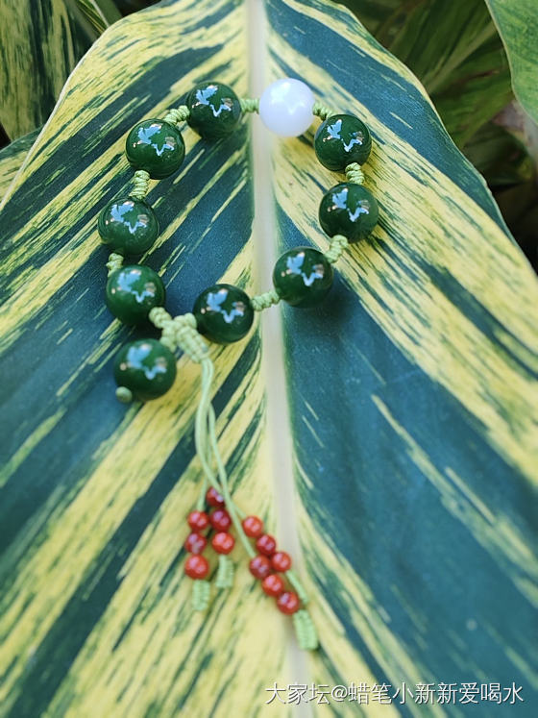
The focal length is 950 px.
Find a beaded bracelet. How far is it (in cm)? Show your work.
Location: (229, 305)
Opposite edges: (202, 608), (236, 97)
Apparent span = sqrt((236 - 202)^2 + (608 - 97)^2) = 512 px
True span: about 10.2 cm
Depth = focal length * true span / apparent span = 950 * 10.2 / 512 = 18.9 cm
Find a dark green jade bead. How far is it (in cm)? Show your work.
Location: (145, 368)
Opposite edges: (116, 357), (173, 381)
Apparent span = sqrt((173 - 116)^2 + (381 - 357)^2) = 62 px
True span: about 1.2 cm
Depth = focal length * true span / apparent span = 950 * 1.2 / 62 = 18.4 cm
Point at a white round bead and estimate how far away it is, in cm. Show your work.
Location: (287, 107)
Opposite edges: (286, 77), (287, 136)
Apparent span = sqrt((287 - 286)^2 + (136 - 77)^2) = 59 px
True span: about 1.3 cm
Depth = focal length * true span / apparent span = 950 * 1.3 / 59 = 20.9 cm
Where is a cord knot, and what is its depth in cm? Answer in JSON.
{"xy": [189, 337], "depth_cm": 18.3}
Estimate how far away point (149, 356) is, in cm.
17.9
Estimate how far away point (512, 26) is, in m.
0.201
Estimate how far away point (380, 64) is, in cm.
21.4
